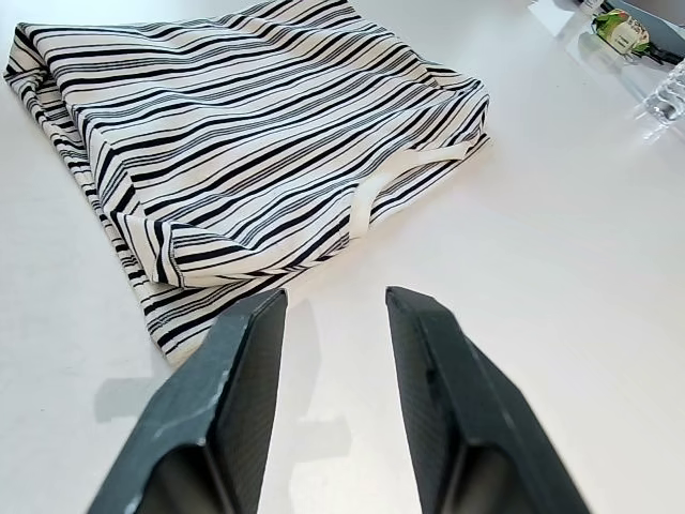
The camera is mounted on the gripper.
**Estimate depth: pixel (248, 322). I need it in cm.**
Pixel (248, 322) appears at a camera distance of 7 centimetres.

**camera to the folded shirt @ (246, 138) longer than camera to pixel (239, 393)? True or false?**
true

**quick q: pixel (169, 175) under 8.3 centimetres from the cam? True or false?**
false

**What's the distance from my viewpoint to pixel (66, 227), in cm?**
Pixel (66, 227) has a depth from the camera of 16 centimetres.

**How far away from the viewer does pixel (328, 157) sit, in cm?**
The camera is separated from pixel (328, 157) by 22 centimetres.

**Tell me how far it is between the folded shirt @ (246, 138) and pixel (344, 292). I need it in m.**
The real-world distance between the folded shirt @ (246, 138) and pixel (344, 292) is approximately 0.12 metres.

